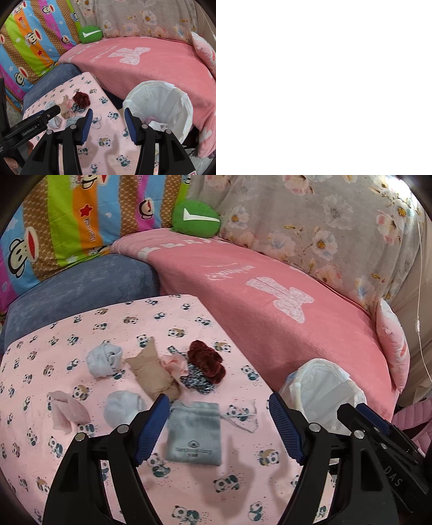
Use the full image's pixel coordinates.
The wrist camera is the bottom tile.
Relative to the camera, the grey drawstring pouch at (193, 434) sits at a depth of 20.5 centimetres.
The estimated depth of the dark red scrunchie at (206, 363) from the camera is 24.6 centimetres.
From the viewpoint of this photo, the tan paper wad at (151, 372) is 23.7 centimetres away.
